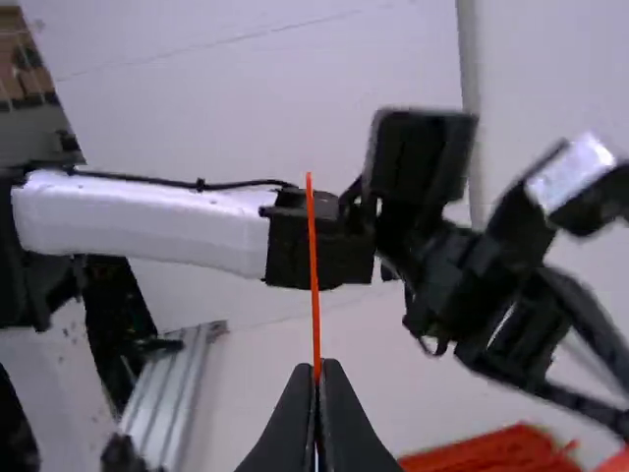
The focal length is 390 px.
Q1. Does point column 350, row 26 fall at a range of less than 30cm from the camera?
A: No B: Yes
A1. A

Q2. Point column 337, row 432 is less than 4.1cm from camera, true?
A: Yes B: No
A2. B

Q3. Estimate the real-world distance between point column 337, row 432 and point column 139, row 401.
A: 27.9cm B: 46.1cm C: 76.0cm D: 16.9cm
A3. C

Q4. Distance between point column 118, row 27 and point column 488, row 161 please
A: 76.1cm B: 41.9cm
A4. A

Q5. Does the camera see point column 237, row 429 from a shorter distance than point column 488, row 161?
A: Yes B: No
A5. A

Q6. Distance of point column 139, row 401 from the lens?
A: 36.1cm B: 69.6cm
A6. B

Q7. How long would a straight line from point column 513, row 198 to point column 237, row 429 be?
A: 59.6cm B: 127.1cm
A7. A

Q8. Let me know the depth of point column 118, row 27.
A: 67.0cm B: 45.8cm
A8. A

